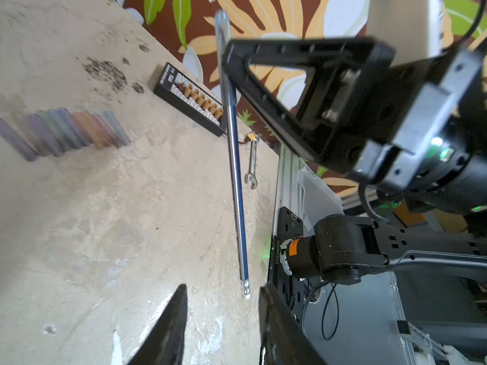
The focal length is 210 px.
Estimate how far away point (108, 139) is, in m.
0.266
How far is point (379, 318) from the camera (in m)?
0.527
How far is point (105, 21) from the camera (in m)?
0.340
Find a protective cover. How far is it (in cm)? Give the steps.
Location: (61, 132)
Endpoints: (55, 109), (62, 155)
Apparent span = sqrt((62 - 55)^2 + (155 - 109)^2) = 47 px
True span ≈ 5.4 cm
Depth = focal length * true span / apparent span = 210 * 5.4 / 47 = 24.1 cm
